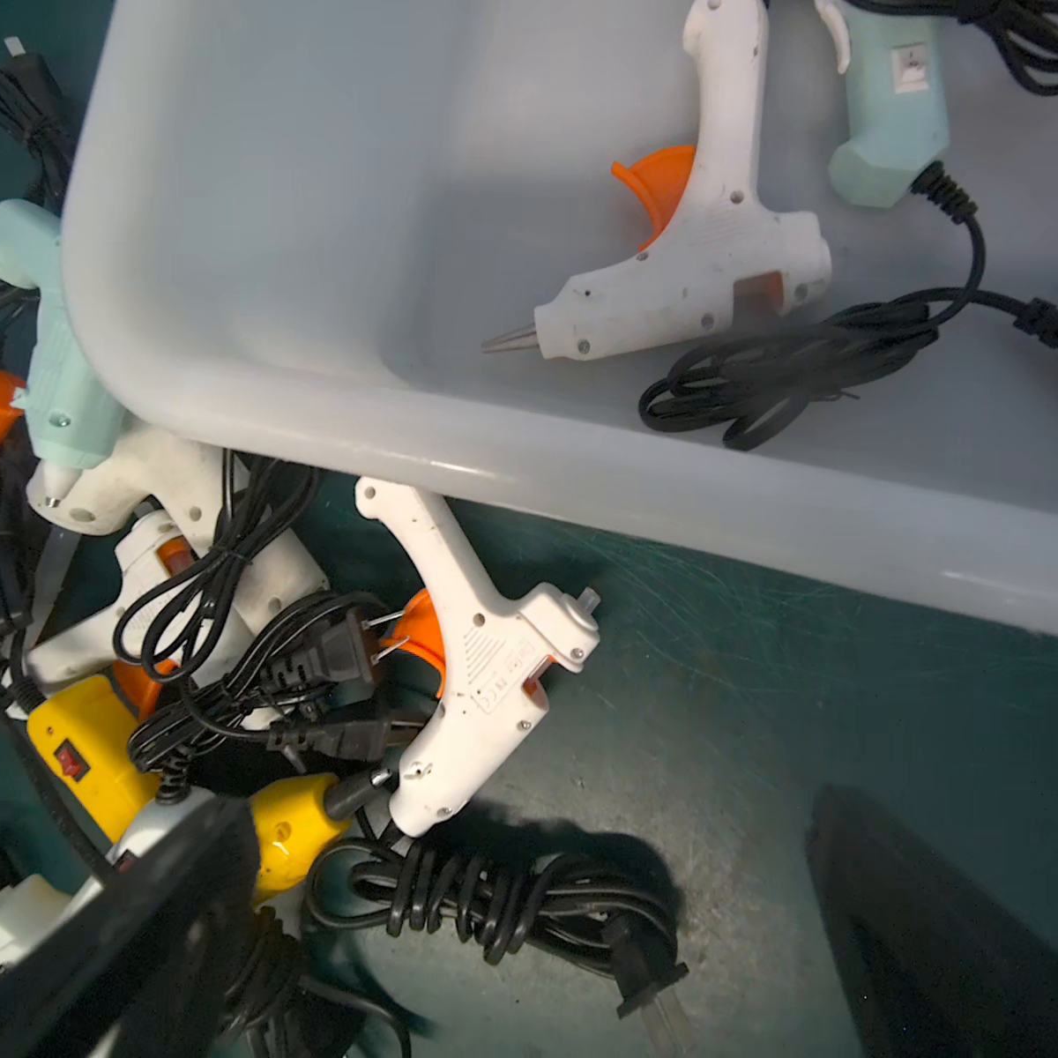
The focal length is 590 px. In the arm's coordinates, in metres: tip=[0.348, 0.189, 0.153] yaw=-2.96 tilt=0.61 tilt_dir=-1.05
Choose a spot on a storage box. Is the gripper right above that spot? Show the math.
Storage box: pixel (592, 477)
Going straight down, the gripper lands at: (614, 690)
Gap right in the image ≈ 0.005 m, after correcting for the viewing angle (in raw pixels, the point is left of the landing spot)
Gap up in the image ≈ 0.059 m
Image right, in the arm's axes = (cos(yaw), sin(yaw)) = (cos(-2.96), sin(-2.96)) = (-0.984, -0.181)
Image up, in the arm's axes = (-sin(yaw), cos(yaw)) = (0.181, -0.984)
Move = gap right × image right + gap up × image up = 0.005 × (-0.984, -0.181) + 0.059 × (0.181, -0.984) = (0.006, -0.059) m
New position = tip + move = (0.348, 0.189) + (0.006, -0.059) = (0.354, 0.130) m
Distance to move = √(0.006² + (-0.059)²) = 0.059 m
Lined up (within 0.02 m)? 0.059 ≥ 0.02, so no
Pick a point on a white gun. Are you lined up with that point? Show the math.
White gun: pixel (693, 264)
Going straight down, the gripper lands at: (614, 690)
Gap right in the image ≈ 0.031 m
Gap up in the image ≈ 0.145 m
Image right, in the arm's axes = (cos(yaw), sin(yaw)) = (cos(-2.96), sin(-2.96)) = (-0.984, -0.181)
Image up, in the arm's axes = (-sin(yaw), cos(yaw)) = (0.181, -0.984)
Move = gap right × image right + gap up × image up = 0.031 × (-0.984, -0.181) + 0.145 × (0.181, -0.984) = (-0.004, -0.148) m
New position = tip + move = (0.348, 0.189) + (-0.004, -0.148) = (0.344, 0.041) m
Distance to move = √((-0.004)² + (-0.148)²) = 0.148 m
Lined up (within 0.02 m)? 0.148 ≥ 0.02, so no
